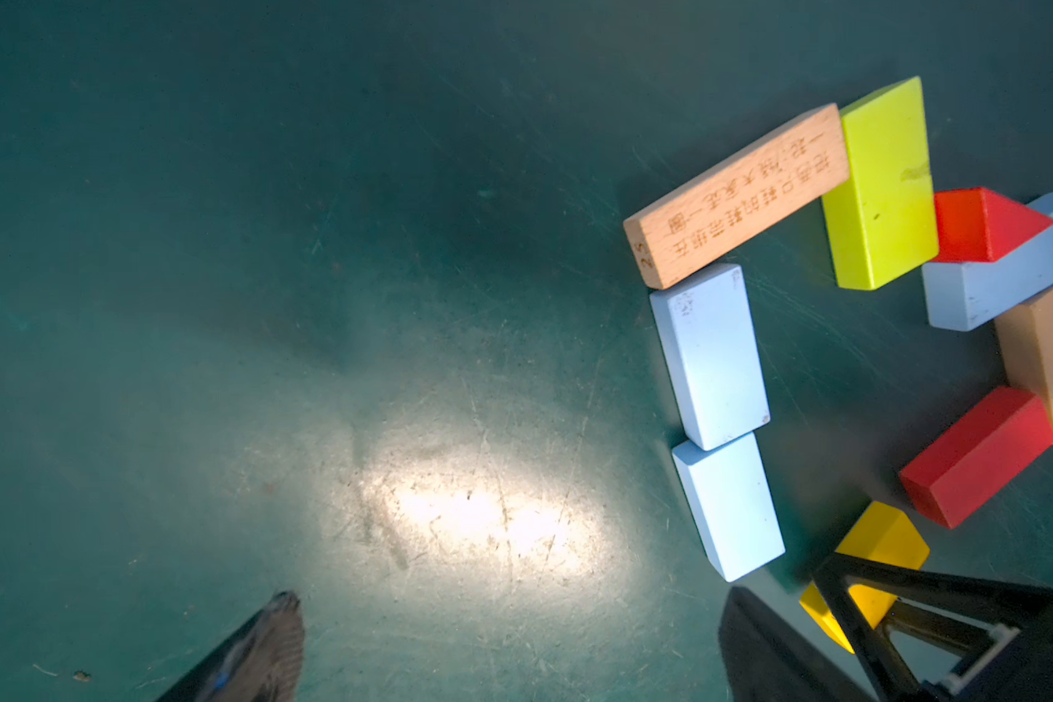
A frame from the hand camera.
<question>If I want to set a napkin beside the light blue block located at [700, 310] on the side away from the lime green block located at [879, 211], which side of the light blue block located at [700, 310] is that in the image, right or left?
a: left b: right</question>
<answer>a</answer>
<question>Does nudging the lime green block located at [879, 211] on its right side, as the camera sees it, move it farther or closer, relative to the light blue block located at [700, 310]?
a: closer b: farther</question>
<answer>a</answer>
